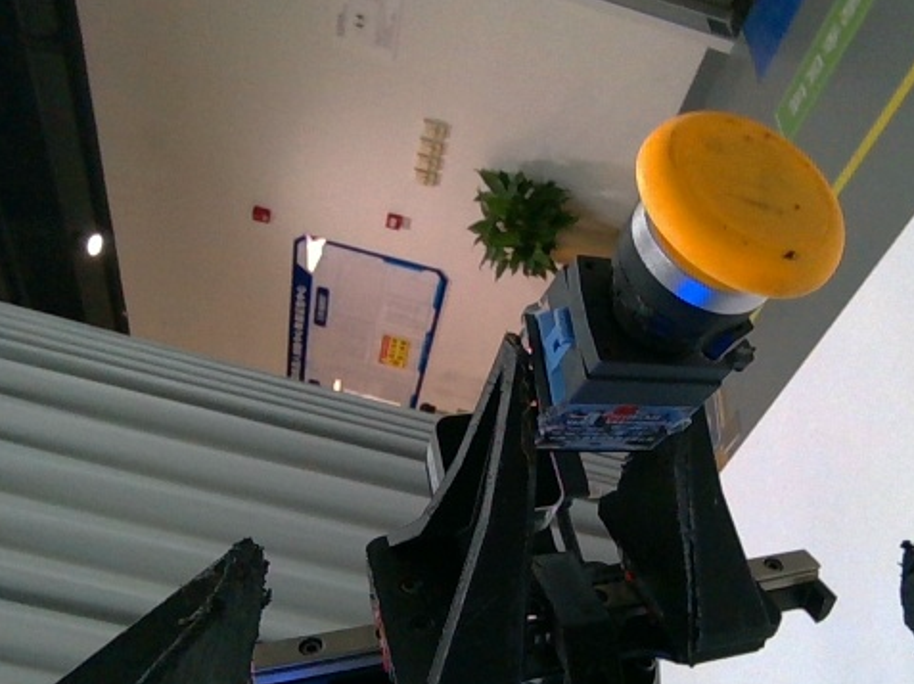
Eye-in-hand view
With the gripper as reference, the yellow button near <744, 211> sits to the right.
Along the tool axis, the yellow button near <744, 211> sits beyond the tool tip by 4.1 cm.
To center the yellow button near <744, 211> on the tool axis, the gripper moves 2.9 cm to the right and 3.5 cm up.
